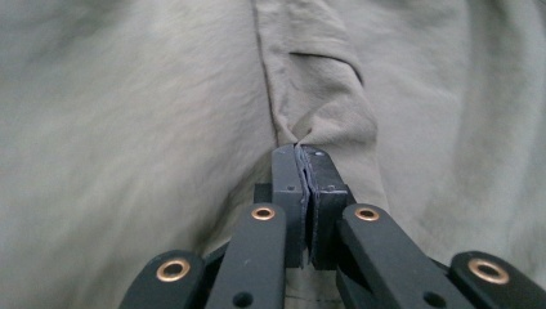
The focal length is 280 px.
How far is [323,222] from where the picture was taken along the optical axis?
0.080m

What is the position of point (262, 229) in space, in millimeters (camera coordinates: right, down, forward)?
(-2, 18, 66)

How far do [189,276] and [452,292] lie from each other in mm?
49

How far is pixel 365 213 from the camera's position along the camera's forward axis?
0.073m

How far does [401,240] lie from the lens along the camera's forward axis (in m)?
0.062

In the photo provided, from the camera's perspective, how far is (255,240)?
63 mm

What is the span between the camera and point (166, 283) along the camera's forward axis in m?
0.053

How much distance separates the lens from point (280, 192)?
0.080m

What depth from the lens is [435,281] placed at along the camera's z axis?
0.168ft

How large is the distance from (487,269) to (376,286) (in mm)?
24

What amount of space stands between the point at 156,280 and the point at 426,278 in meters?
0.052

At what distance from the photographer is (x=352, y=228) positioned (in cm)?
6.6

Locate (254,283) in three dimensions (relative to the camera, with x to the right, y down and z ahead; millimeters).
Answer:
(-3, 24, 52)

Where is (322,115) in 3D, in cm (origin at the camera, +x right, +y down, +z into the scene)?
(2.4, -1.8, 13.1)

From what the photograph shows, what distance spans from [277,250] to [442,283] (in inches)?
1.24

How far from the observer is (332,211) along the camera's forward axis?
0.079m

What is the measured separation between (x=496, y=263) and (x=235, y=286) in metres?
0.053
